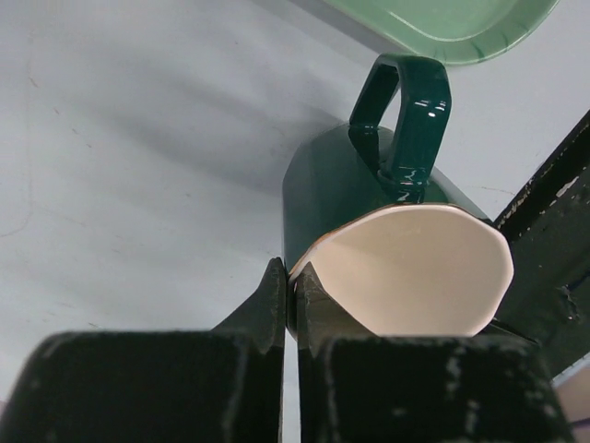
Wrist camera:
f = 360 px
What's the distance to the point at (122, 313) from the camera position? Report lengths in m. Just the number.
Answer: 0.312
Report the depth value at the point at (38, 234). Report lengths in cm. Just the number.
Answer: 27.8
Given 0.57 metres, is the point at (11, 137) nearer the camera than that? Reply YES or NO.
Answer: YES.
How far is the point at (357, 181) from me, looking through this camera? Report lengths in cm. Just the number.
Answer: 12.5
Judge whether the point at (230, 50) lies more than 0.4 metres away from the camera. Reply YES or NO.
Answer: NO.
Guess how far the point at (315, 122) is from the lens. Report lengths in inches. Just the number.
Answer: 8.7
